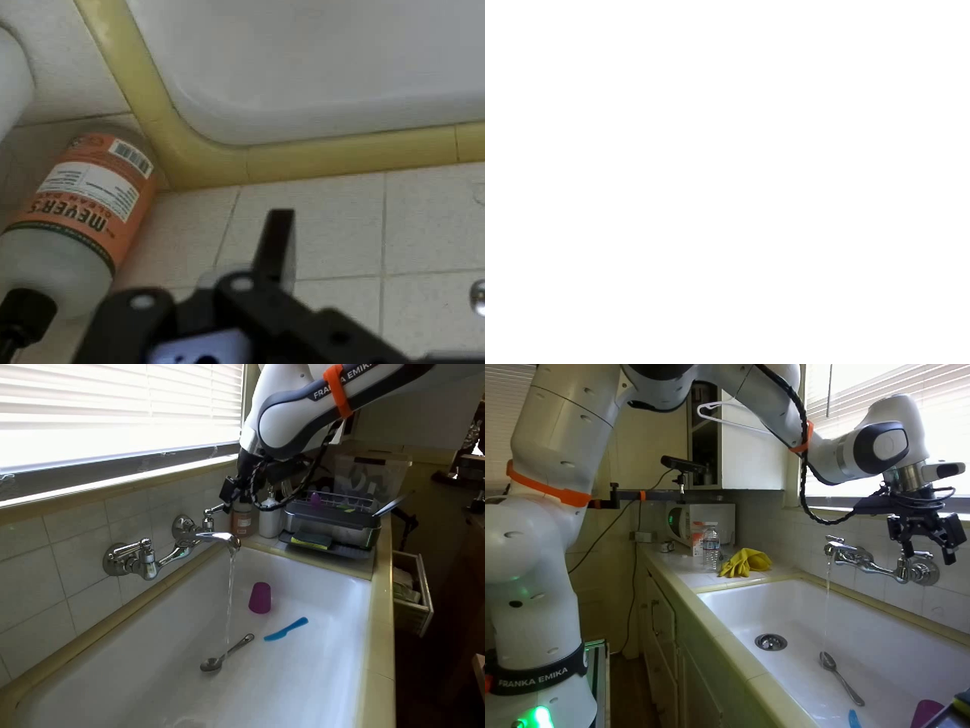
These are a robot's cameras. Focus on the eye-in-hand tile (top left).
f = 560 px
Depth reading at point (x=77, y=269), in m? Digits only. 0.332
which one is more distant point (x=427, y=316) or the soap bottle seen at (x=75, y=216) soap bottle seen at (x=75, y=216)
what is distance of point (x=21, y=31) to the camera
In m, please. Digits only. 0.367
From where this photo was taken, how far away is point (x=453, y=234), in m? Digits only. 0.321
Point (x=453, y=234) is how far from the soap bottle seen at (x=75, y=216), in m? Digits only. 0.222
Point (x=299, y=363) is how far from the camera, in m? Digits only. 0.090
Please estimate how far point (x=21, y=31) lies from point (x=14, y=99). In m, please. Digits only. 0.042
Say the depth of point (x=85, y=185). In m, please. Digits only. 0.358
